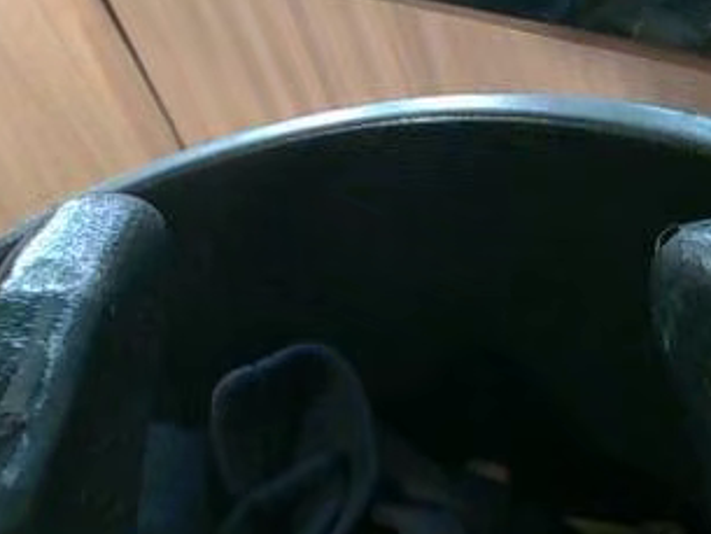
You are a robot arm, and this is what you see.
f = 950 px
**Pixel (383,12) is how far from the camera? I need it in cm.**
76.0

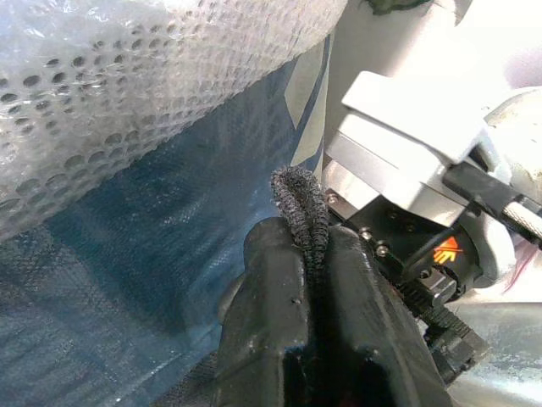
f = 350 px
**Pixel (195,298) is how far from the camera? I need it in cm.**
27.8

